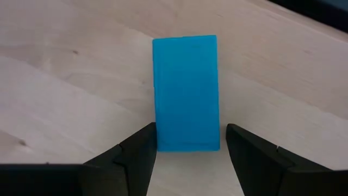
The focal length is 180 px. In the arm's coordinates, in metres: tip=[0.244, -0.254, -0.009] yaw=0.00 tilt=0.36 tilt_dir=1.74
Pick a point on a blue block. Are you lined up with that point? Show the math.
Blue block: pixel (186, 92)
Going straight down, the gripper lands at: (191, 130)
Gap right in the image ~ -0.003 m
Gap up in the image ~ 0.023 m
Image right, in the arm's axes = (cos(yaw), sin(yaw)) = (cos(0.00), sin(0.00)) = (1.000, 0.000)
Image up, in the arm's axes = (-sin(yaw), cos(yaw)) = (0.000, 1.000)
Move = gap right * image right + gap up * image up = -0.003 * (1.000, 0.000) + 0.023 * (0.000, 1.000) = (-0.003, 0.023) m
Target = tip + move = (0.244, -0.254) + (-0.003, 0.023) = (0.241, -0.231) m
Length of the move = sqrt((-0.003)**2 + 0.023**2) = 0.023 m
Lined up (within 0.02 m)? 0.023 >= 0.02, so no
